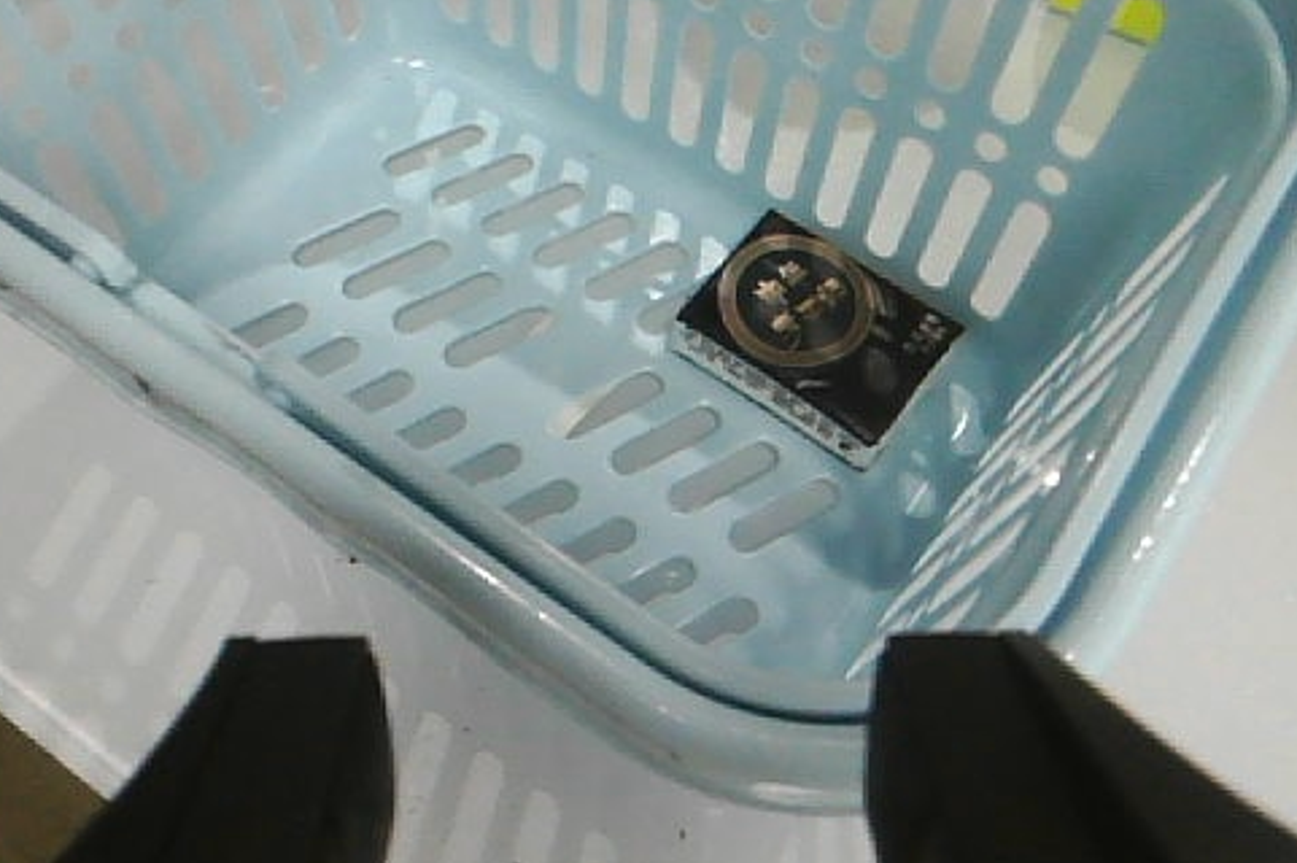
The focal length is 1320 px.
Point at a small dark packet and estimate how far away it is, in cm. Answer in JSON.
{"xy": [796, 324], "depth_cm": 40.9}
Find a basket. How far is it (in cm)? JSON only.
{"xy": [351, 95], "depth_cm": 47.4}
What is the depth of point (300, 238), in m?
0.449
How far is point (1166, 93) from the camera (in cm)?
31.5
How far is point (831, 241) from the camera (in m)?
0.428
